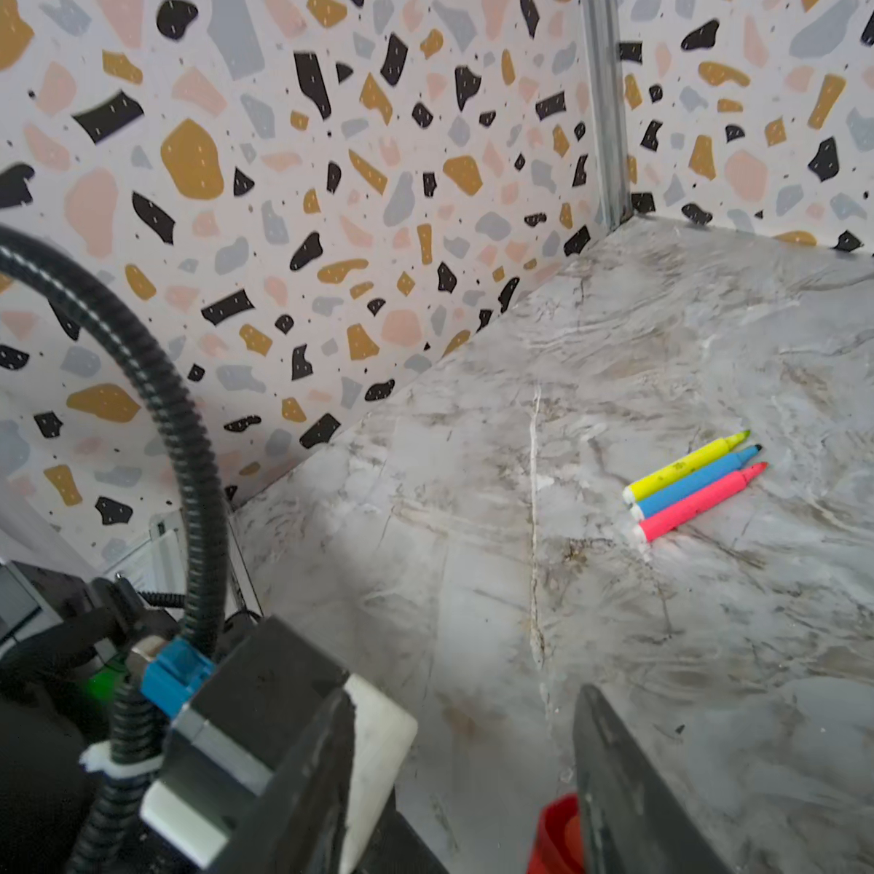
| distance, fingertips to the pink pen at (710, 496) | 0.360 m |
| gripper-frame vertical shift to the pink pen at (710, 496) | Down by 0.133 m |
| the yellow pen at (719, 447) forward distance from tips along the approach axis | 0.305 m |
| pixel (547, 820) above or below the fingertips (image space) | Below |
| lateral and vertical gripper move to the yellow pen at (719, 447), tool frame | Right by 0.223 m, then down by 0.112 m |
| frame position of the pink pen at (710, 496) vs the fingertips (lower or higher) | Higher |
